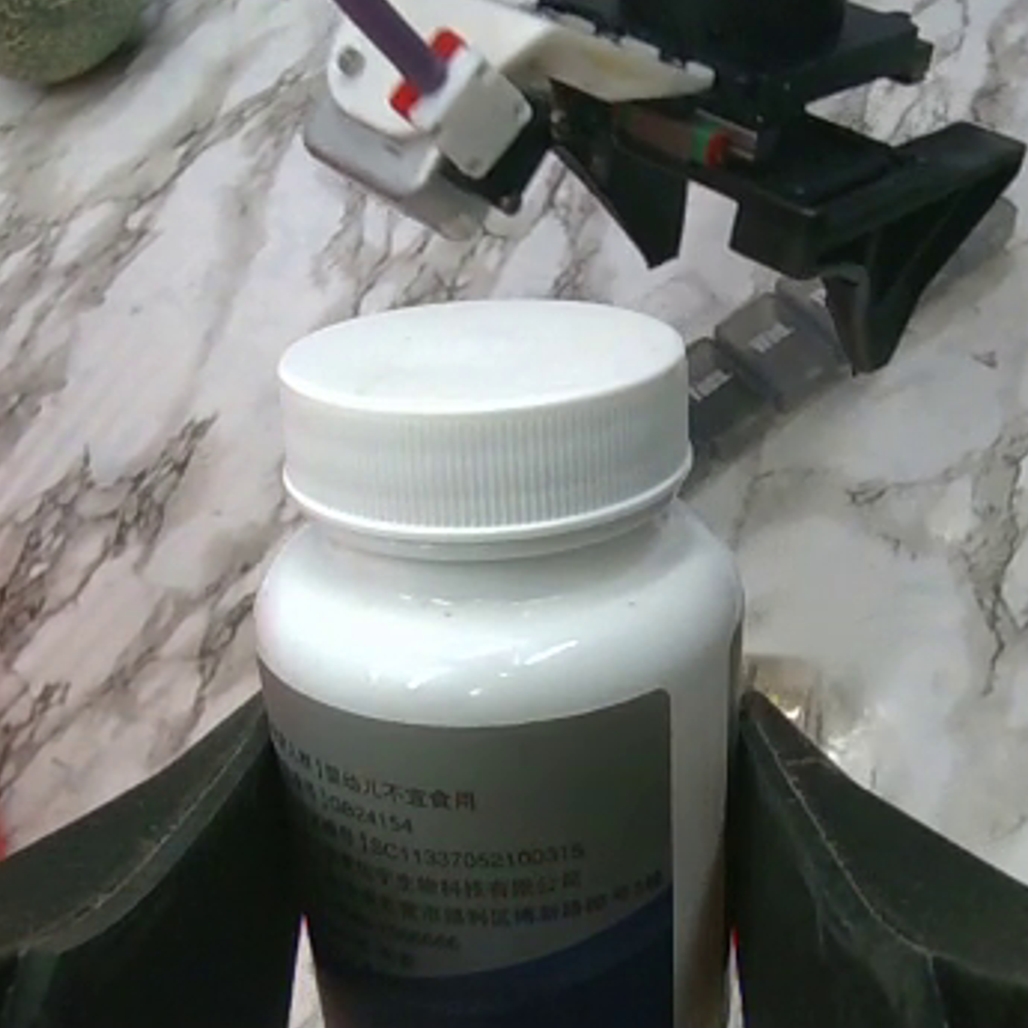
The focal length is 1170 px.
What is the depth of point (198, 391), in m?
0.49
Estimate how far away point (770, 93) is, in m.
0.26
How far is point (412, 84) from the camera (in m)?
0.22
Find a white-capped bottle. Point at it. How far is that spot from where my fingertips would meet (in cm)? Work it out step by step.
Where the fingertips would meet: at (524, 712), depth ≈ 14.9 cm
White-capped bottle: at (487, 582), depth ≈ 10.0 cm
Ahead = object depth - fingertip depth = 10.0 - 14.9 = -4.9 cm
Right of the fingertips ≈ -0.1 cm
Down from the fingertips ≈ -1.7 cm
Straight-line distance = √(ahead² + right² + down²) = √((-4.9)² + (-0.1)² + (-1.7)²) = 5.2 cm
